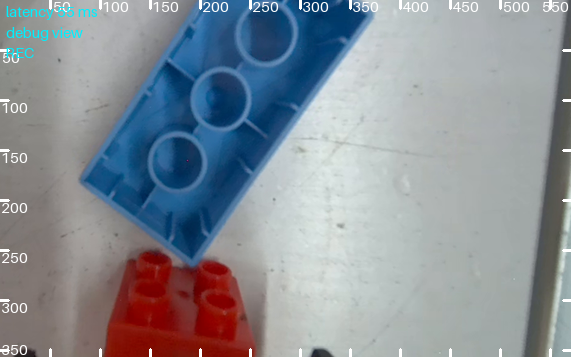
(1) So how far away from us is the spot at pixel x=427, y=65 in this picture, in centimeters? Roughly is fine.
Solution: I'd say 12 cm.
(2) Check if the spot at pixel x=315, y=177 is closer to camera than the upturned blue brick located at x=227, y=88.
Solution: No.
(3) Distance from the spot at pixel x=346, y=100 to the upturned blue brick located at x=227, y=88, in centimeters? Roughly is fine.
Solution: 4 cm or so.
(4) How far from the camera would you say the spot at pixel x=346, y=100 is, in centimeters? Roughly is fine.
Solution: It's about 12 cm away.
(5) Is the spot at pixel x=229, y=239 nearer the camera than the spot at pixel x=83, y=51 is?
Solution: No.
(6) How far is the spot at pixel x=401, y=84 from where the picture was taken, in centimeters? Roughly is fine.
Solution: It's 12 cm away.
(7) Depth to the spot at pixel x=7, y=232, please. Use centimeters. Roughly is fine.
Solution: 10 cm, roughly.
